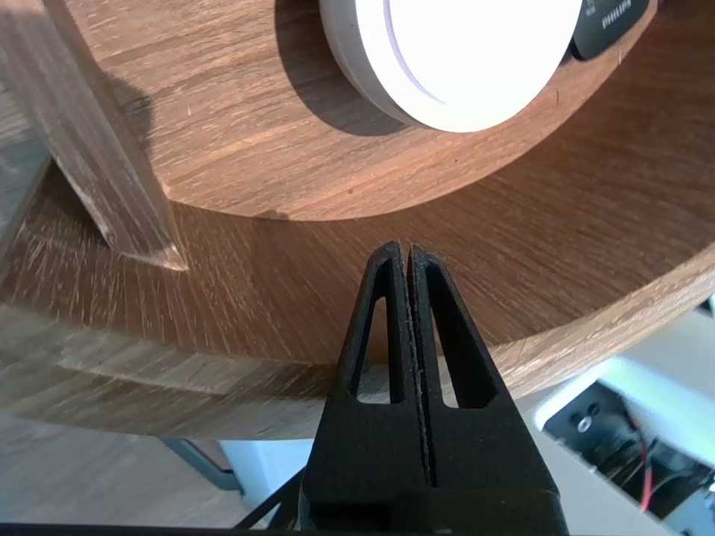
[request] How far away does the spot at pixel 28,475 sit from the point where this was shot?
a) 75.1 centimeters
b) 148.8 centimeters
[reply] a
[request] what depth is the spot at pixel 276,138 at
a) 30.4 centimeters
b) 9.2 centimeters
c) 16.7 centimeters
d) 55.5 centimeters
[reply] c
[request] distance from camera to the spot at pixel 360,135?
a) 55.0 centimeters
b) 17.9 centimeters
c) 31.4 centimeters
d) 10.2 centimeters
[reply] b
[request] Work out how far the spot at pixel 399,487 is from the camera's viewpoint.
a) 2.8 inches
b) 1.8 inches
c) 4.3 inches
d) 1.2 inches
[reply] a
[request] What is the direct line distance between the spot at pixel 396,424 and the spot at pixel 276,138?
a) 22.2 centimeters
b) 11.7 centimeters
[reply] b
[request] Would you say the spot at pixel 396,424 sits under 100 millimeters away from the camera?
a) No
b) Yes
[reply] b
